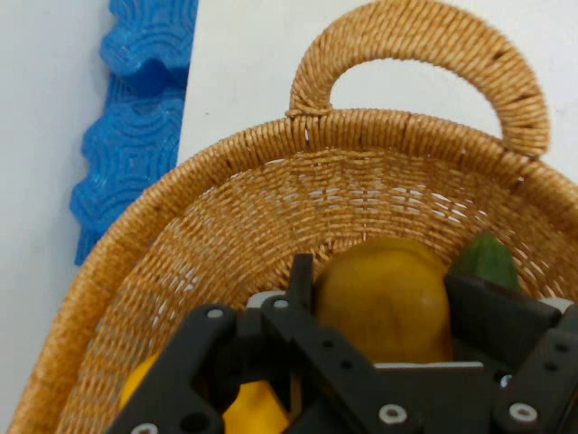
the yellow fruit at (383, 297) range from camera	16.5 cm
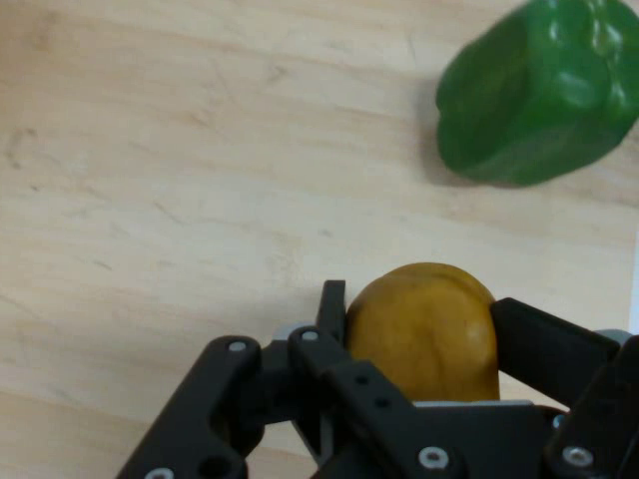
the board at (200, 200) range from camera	28.3 cm
